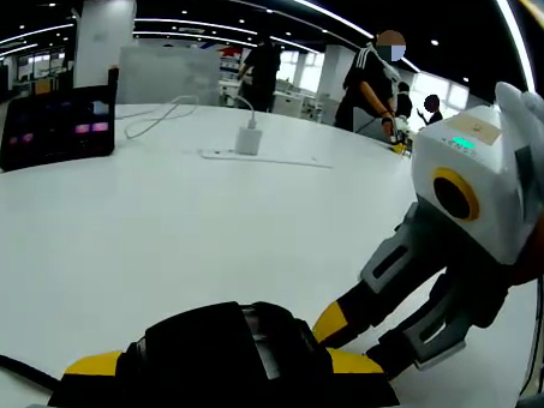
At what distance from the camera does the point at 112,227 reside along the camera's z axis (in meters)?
0.226

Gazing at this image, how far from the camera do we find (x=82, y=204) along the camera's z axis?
244 millimetres

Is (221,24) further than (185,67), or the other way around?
(221,24)

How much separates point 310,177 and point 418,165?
380 mm

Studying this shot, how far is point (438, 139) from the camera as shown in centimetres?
9.0

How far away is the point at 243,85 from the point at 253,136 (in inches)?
101.22

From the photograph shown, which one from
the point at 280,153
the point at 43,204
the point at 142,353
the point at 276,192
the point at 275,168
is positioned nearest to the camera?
the point at 142,353

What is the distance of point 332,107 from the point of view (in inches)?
162.71

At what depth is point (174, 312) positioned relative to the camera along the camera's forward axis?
16.6 centimetres

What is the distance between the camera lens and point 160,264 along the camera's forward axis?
20.4 cm

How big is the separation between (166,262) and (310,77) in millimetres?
6503

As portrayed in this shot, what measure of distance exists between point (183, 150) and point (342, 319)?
42.2cm

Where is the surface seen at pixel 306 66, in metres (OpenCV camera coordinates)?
(0.990, -3.477, 5.729)

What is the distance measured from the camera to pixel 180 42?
4.939 metres

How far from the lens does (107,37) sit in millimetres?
2919

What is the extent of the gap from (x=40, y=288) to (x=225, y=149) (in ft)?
1.399

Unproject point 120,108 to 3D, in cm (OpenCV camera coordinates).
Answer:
(-51.8, -36.4, 74.8)

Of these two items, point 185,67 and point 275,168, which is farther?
point 185,67

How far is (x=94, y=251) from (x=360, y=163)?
2.313ft

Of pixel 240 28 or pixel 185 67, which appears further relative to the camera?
pixel 240 28

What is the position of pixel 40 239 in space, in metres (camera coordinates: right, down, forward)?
(-0.233, 0.028, 0.177)

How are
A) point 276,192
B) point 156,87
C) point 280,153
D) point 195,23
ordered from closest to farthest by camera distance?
point 276,192 → point 280,153 → point 156,87 → point 195,23

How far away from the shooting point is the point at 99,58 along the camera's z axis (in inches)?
118.46
